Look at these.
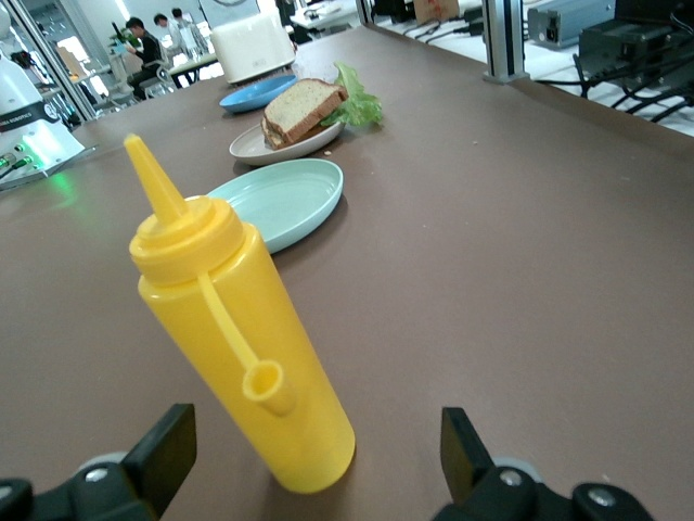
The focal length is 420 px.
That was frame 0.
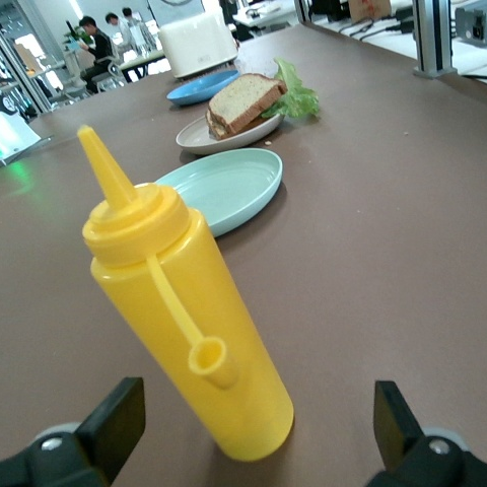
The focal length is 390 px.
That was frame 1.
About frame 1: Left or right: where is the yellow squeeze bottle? Left
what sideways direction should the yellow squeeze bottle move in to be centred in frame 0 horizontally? Right
